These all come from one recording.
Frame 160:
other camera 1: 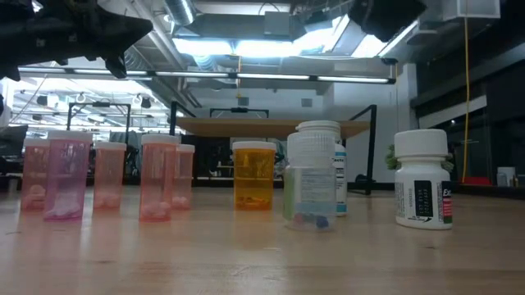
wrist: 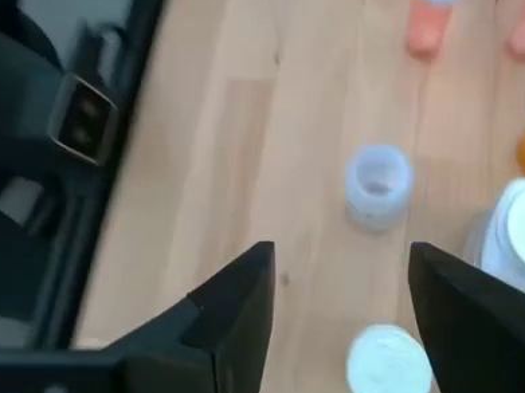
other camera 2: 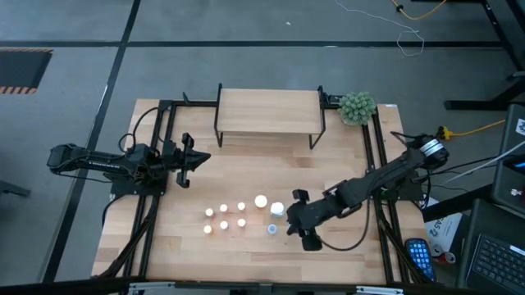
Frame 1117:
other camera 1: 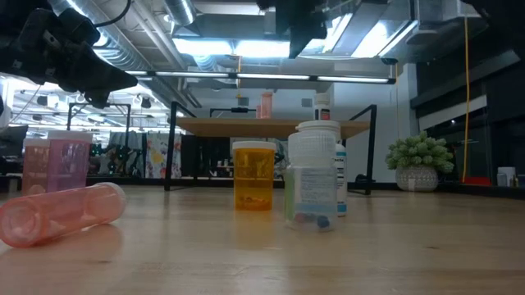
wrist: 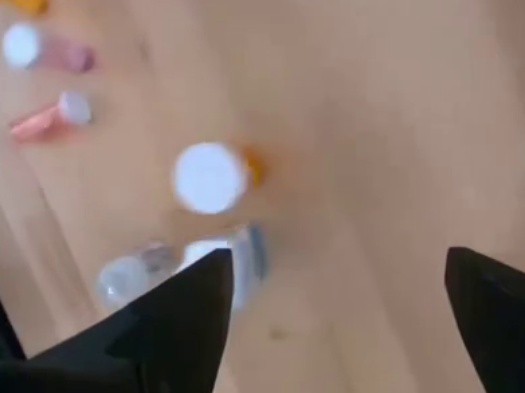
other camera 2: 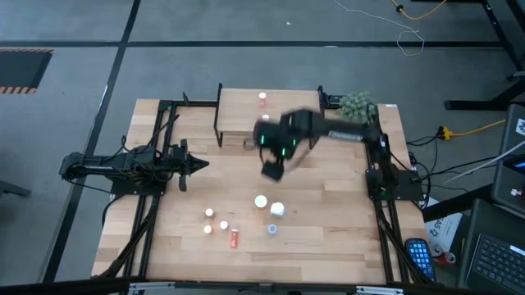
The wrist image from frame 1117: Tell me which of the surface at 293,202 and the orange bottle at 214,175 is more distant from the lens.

surface at 293,202

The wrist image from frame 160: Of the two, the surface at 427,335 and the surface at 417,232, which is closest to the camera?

surface at 427,335

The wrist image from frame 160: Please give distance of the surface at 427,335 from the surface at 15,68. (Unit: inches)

10.7

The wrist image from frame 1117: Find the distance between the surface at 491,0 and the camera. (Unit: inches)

10.8

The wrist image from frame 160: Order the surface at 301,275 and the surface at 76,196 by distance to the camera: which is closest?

surface at 301,275

